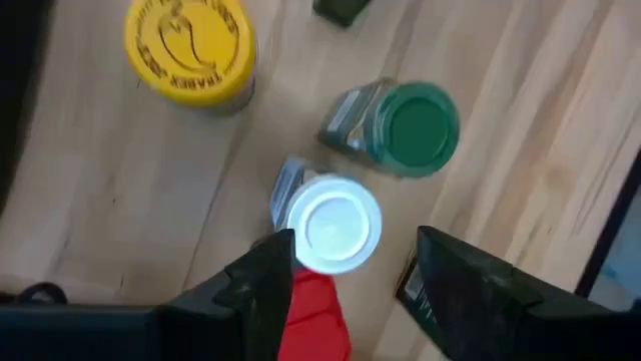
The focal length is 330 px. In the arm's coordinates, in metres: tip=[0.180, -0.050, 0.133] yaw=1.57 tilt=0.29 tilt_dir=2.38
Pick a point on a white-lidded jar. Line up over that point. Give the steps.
White-lidded jar: pixel (333, 223)
Where the gripper would land: (333, 220)
Gap right in the picture ≈ 0.000 m
Gap up in the picture ≈ -0.001 m
Picture right, in the arm's axes = (cos(yaw), sin(yaw)) = (cos(1.57), sin(1.57)) = (0.001, 1.000)
Picture up, in the arm's axes = (-sin(yaw), cos(yaw)) = (-1.000, 0.001)
Move = gap right * picture right + gap up * picture up = 0.000 * (0.001, 1.000) + (-0.001) * (-1.000, 0.001) = (0.001, 0.000) m
New position = tip + move = (0.180, -0.050) + (0.001, 0.000) = (0.181, -0.050) m
Length of the move = sqrt(0.001^2 + 0.000^2) = 0.001 m
Lined up already (within 0.02 m)? 0.001 < 0.02, so yes
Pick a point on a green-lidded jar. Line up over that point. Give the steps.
Green-lidded jar: pixel (413, 127)
Where the gripper would land: (333, 220)
Gap right in the picture ≈ 0.039 m
Gap up in the picture ≈ 0.039 m
Picture right, in the arm's axes = (cos(yaw), sin(yaw)) = (cos(1.57), sin(1.57)) = (0.001, 1.000)
Picture up, in the arm's axes = (-sin(yaw), cos(yaw)) = (-1.000, 0.001)
Move = gap right * picture right + gap up * picture up = 0.039 * (0.001, 1.000) + 0.039 * (-1.000, 0.001) = (-0.039, 0.039) m
New position = tip + move = (0.180, -0.050) + (-0.039, 0.039) = (0.141, -0.011) m
Length of the move = sqrt((-0.039)^2 + 0.039^2) = 0.055 m
Lined up already (within 0.02 m)? 0.055 >= 0.02, so no
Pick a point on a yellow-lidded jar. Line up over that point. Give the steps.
Yellow-lidded jar: pixel (188, 49)
Where the gripper would land: (333, 220)
Gap right in the picture ≈ -0.055 m
Gap up in the picture ≈ 0.067 m
Picture right, in the arm's axes = (cos(yaw), sin(yaw)) = (cos(1.57), sin(1.57)) = (0.001, 1.000)
Picture up, in the arm's axes = (-sin(yaw), cos(yaw)) = (-1.000, 0.001)
Move = gap right * picture right + gap up * picture up = -0.055 * (0.001, 1.000) + 0.067 * (-1.000, 0.001) = (-0.067, -0.055) m
New position = tip + move = (0.180, -0.050) + (-0.067, -0.055) = (0.113, -0.105) m
Length of the move = sqrt((-0.067)^2 + (-0.055)^2) = 0.087 m
Lined up already (within 0.02 m)? 0.087 >= 0.02, so no
